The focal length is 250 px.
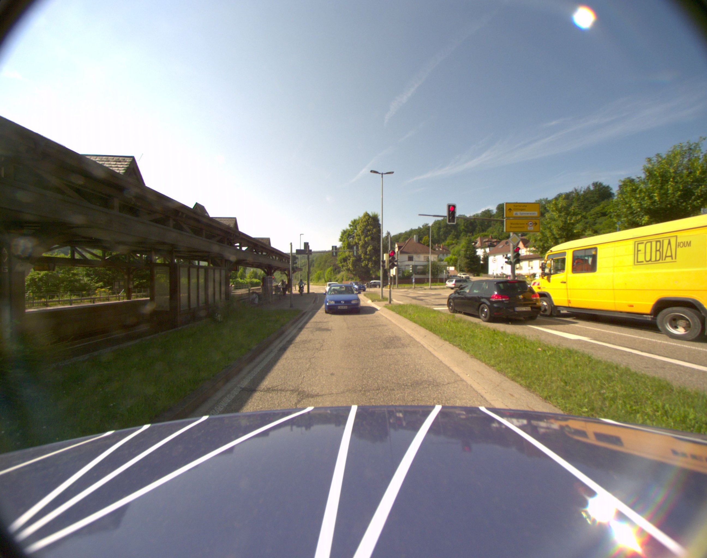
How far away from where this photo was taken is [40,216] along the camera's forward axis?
161 inches

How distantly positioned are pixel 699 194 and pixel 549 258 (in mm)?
10854

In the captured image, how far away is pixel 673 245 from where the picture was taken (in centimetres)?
565

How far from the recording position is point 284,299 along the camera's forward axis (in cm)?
2304

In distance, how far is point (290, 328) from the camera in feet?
28.5

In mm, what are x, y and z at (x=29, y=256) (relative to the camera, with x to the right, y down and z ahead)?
(-6748, -519, 5152)

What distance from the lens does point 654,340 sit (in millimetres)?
6141

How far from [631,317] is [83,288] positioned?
40201 millimetres

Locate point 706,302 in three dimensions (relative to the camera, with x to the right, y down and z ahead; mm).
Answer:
(7252, 418, 5120)

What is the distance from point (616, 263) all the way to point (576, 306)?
1.71 meters

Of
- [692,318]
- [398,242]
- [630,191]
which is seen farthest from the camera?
[398,242]

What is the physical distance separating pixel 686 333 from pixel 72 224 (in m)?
12.8

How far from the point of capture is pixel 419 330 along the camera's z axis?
7305mm

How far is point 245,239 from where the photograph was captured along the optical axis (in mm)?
16760

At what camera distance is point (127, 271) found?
78.6ft

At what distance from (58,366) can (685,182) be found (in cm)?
2375

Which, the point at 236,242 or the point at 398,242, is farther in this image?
the point at 398,242

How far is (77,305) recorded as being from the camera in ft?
65.8

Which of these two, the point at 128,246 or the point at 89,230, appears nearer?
the point at 89,230

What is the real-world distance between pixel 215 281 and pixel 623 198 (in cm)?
2314

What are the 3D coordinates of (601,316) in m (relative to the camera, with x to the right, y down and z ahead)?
(7.35, 1.02, 7.40)

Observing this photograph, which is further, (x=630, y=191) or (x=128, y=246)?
(x=630, y=191)

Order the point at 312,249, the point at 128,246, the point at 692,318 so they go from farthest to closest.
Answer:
1. the point at 312,249
2. the point at 128,246
3. the point at 692,318
